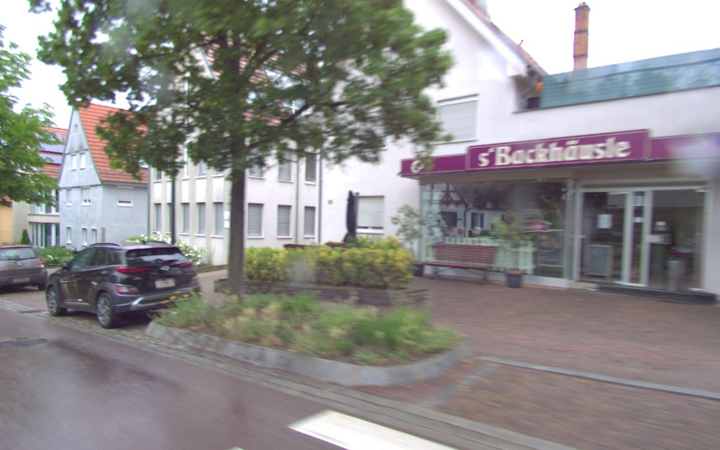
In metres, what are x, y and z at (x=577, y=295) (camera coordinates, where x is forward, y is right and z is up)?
(9.95, 4.60, -1.45)

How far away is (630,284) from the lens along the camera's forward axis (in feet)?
34.6

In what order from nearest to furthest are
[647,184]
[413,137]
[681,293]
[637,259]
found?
[413,137], [681,293], [647,184], [637,259]

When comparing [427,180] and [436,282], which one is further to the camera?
[427,180]

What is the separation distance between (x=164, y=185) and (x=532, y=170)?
19.7m

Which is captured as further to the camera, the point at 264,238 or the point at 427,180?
the point at 264,238

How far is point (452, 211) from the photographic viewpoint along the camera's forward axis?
16.3 metres

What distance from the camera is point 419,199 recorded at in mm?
14245

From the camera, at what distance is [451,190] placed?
1573 centimetres

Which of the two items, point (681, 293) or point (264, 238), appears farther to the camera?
point (264, 238)

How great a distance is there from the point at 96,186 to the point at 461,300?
2784 centimetres

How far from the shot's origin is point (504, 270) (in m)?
12.8

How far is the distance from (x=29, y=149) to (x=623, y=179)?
20.9 m

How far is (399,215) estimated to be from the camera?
12.6 metres

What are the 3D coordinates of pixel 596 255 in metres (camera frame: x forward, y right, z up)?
(13.54, 6.78, -0.86)

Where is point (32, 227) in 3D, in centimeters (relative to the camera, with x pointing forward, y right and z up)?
(3913, -2798, -17)

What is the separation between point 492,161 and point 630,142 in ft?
9.66

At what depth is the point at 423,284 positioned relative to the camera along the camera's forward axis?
1148cm

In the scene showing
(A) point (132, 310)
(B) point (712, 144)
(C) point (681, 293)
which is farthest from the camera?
(C) point (681, 293)

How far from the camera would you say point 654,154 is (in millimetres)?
9404

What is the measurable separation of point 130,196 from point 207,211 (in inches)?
467

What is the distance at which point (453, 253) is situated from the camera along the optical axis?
1292 cm

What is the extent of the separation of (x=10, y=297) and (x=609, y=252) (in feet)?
56.9
